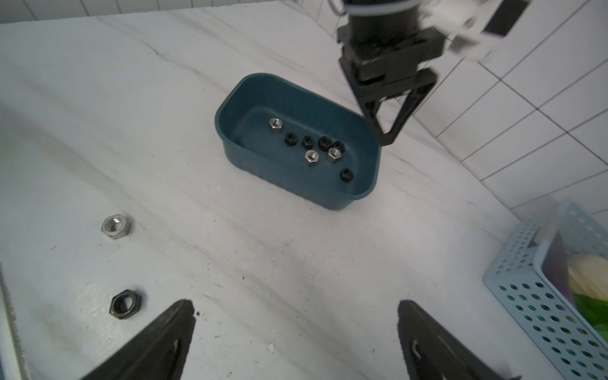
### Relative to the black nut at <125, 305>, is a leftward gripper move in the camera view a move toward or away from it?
toward

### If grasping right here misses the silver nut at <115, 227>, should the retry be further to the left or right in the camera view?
left

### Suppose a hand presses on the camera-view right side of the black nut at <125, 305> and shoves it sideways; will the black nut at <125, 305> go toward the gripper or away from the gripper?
away from the gripper

